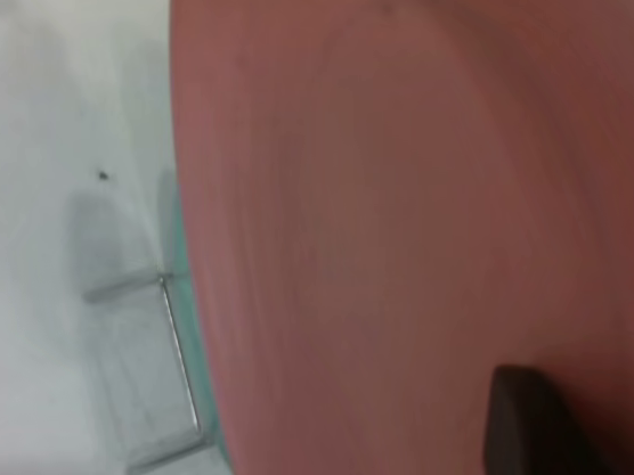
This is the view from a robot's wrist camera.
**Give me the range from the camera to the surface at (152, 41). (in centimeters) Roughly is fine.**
about 40 cm

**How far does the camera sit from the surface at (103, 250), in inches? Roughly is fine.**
about 14 in

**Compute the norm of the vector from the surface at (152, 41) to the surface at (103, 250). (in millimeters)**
about 130 mm

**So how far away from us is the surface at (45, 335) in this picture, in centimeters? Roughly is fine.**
about 33 cm

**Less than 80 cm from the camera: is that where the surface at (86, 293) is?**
yes

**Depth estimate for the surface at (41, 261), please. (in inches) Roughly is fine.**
about 13 in

